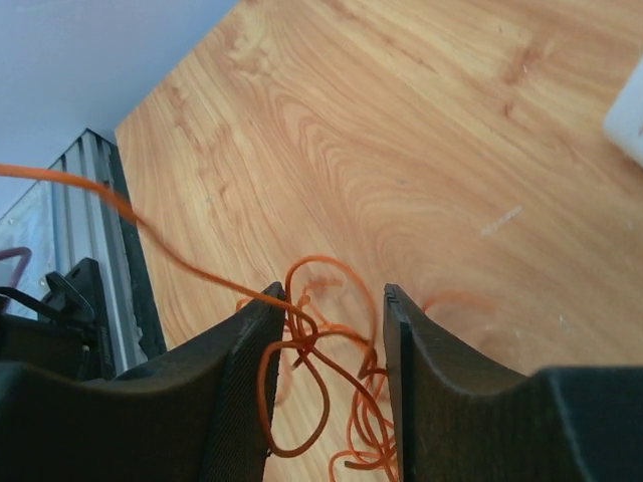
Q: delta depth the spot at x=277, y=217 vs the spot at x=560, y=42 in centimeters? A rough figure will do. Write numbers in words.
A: seven centimetres
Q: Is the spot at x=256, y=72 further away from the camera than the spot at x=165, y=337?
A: yes
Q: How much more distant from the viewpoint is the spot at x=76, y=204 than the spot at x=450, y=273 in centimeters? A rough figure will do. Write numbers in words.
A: twenty-six centimetres
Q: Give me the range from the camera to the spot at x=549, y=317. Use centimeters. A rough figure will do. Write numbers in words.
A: seventeen centimetres
